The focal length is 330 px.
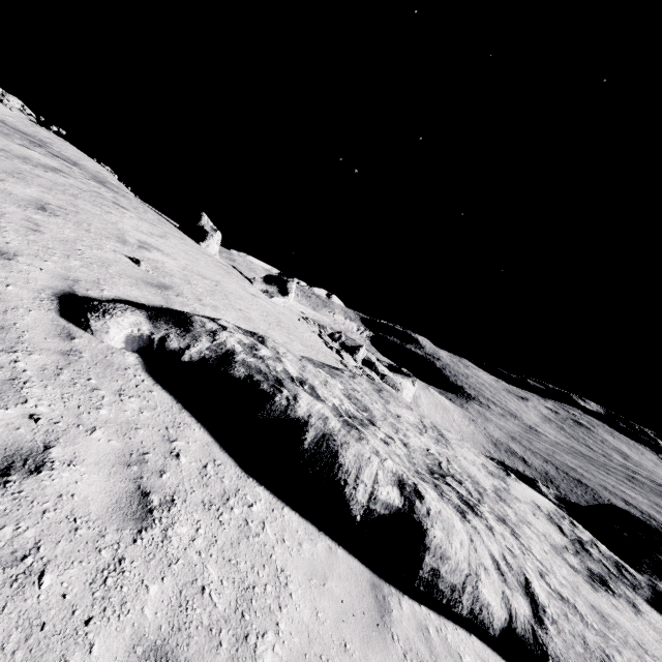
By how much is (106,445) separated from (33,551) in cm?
123

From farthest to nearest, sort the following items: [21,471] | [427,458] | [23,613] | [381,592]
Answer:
[427,458], [381,592], [21,471], [23,613]

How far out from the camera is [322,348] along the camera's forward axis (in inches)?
838

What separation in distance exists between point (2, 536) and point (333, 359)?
18.1 metres

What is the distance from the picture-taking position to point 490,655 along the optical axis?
4688 mm

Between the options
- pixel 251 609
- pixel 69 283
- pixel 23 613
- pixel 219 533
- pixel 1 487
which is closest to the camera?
pixel 23 613

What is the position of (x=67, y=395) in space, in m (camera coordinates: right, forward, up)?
(-2.97, 3.73, -0.73)

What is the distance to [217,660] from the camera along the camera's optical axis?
2518 millimetres

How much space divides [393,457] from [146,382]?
16.1 ft

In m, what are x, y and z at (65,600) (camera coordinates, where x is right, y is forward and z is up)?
(-1.81, 2.25, -1.83)

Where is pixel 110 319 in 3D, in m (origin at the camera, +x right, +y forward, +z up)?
(-3.48, 5.22, 0.19)

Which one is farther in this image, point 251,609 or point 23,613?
point 251,609

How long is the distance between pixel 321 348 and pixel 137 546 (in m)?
18.0

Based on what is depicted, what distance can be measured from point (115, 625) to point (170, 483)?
4.54ft

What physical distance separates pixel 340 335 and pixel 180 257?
33.0 m

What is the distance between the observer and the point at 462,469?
10570 millimetres

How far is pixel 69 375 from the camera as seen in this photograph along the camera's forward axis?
4004 mm

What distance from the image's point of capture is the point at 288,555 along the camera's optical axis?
3.81 m

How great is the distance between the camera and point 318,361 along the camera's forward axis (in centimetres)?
1409

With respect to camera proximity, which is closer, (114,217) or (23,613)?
(23,613)

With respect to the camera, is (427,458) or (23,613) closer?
(23,613)

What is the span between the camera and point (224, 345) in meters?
6.15

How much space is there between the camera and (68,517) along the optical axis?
8.83 feet
